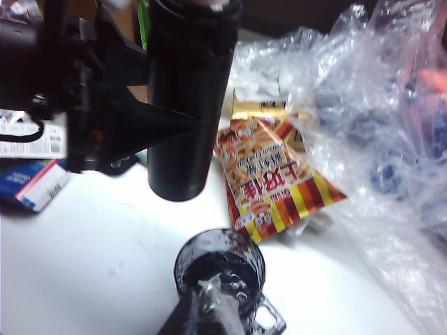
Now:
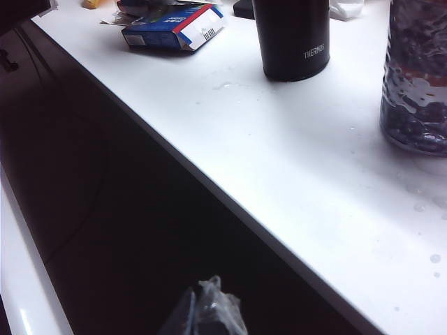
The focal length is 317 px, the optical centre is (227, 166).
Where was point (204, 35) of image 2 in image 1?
[50, 193]
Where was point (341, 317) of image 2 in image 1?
out of view
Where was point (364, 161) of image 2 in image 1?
out of view
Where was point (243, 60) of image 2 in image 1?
[85, 228]
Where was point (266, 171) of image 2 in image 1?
out of view
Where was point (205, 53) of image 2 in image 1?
[49, 214]
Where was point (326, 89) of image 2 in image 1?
[150, 273]
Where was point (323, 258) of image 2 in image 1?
out of view
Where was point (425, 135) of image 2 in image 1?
out of view
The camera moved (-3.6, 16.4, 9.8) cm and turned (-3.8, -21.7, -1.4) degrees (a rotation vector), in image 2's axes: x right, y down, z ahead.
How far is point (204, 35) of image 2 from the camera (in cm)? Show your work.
Match in image 1: (50, 193)
Lens distortion: small
Corrected for the turn = (50, 193) rotated by (3.8, 21.7, 1.4) degrees = (185, 167)
Parallax in y = 167 - 35 = 132 px
Pixels from centre = 167 - 166 = 1 px
Depth = (focal length · move down - pixels from centre · move ahead) / parallax = (317 · 16.4 - 1 · 9.8) / 132 = (5198.8 - 9.8) / 132 = 5189 / 132 = 39.3 cm
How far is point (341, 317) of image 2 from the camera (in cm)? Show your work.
Match in image 1: out of view, so can't triangulate
Depth ≈ 16.7 cm
